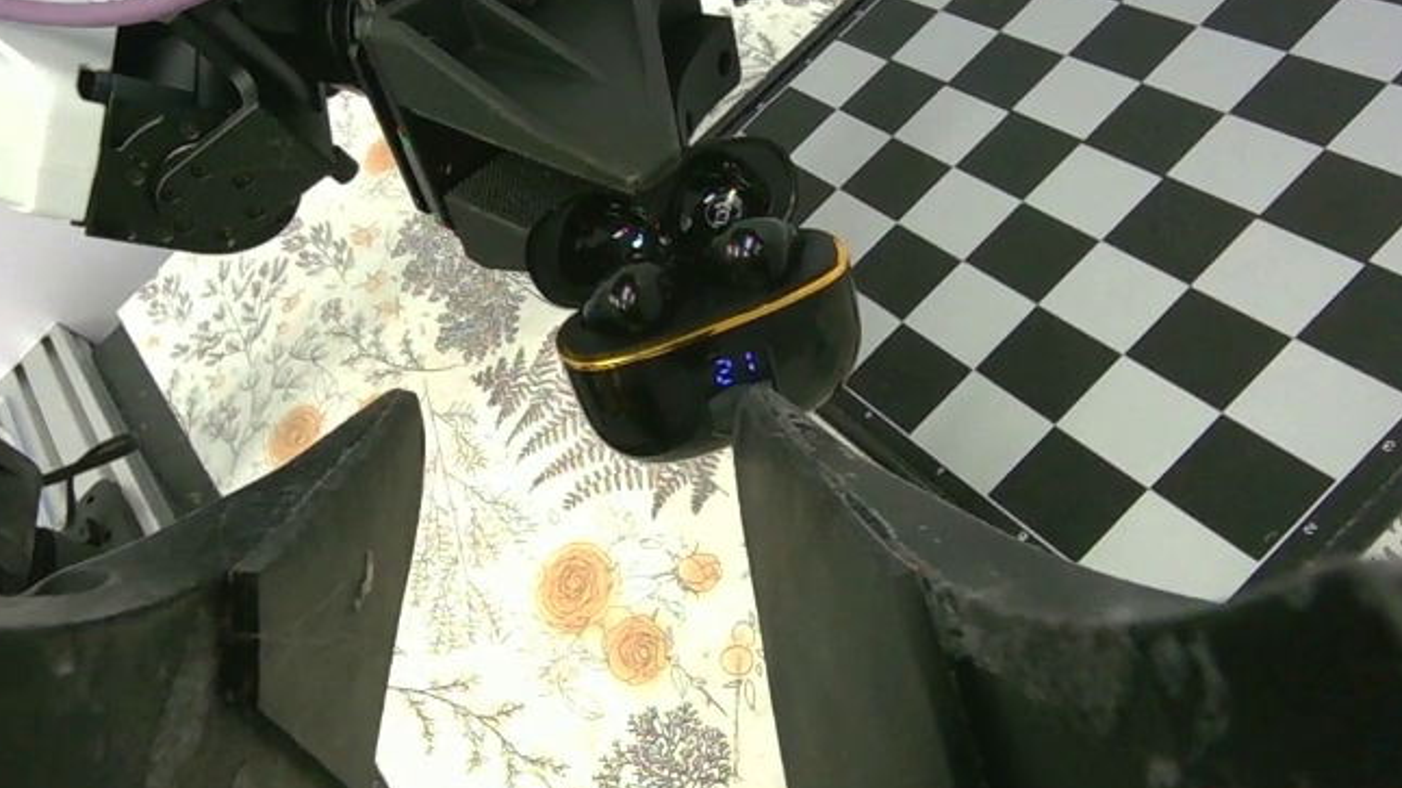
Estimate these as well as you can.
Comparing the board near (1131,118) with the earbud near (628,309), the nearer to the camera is the earbud.
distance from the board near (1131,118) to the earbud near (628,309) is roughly 31.7 cm
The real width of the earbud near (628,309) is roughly 1.5 cm.
